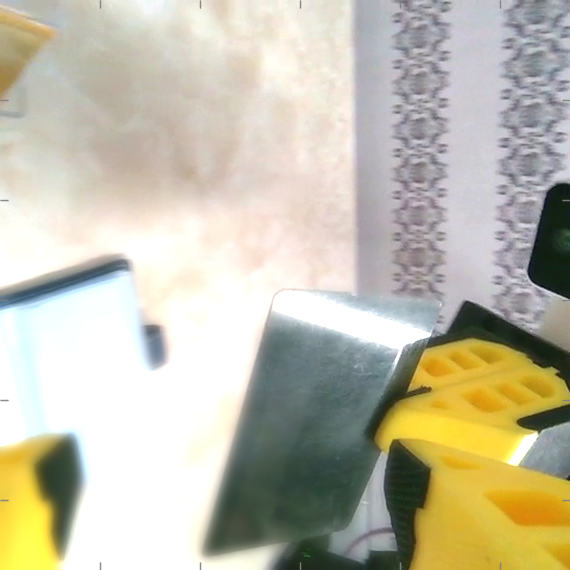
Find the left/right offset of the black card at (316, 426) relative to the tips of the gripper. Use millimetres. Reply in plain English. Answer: The left/right gap between the gripper fingers and the black card at (316, 426) measures 22 mm to the right.
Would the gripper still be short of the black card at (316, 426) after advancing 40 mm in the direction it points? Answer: No
